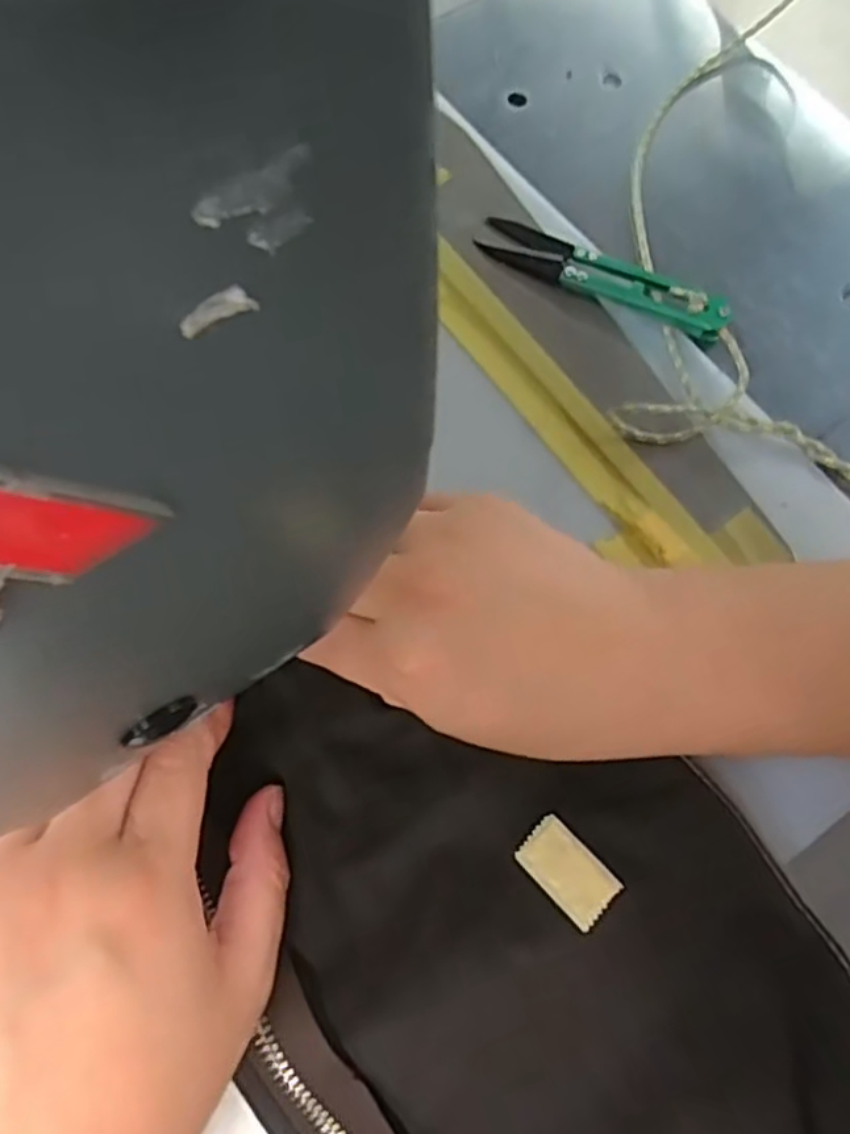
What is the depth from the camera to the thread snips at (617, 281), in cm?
33.3
